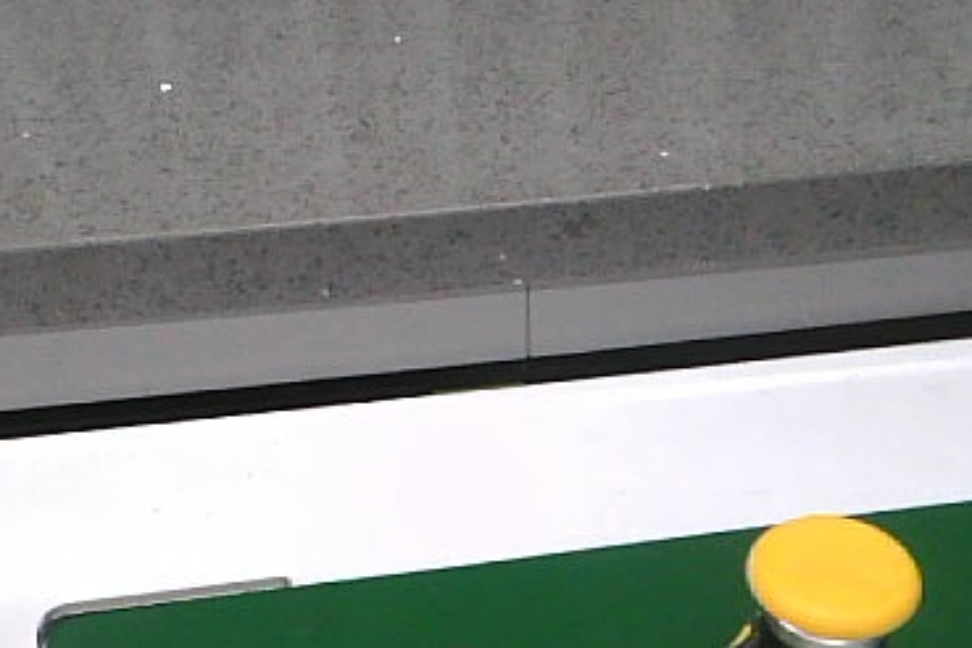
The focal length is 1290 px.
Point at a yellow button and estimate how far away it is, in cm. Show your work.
Location: (825, 575)
Opposite edges: (749, 576), (920, 576)
Size in pixels = 920 − 749 = 171 px
Actual size ≈ 3.9 cm
Distance from the camera = focal length × actual size / size in pixels = 1290 × 3.9 / 171 = 29.4 cm
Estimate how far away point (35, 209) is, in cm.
55.4
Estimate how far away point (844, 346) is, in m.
0.608
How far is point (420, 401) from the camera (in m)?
0.597
